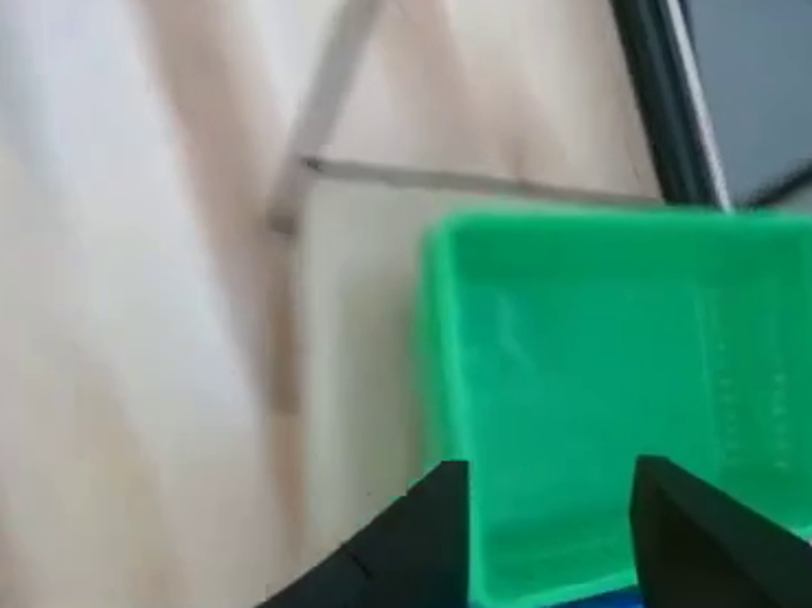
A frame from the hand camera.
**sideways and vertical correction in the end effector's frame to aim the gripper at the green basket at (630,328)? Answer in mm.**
Right 54 millimeters and down 37 millimeters

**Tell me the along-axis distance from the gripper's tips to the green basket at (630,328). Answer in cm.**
20.0 centimeters

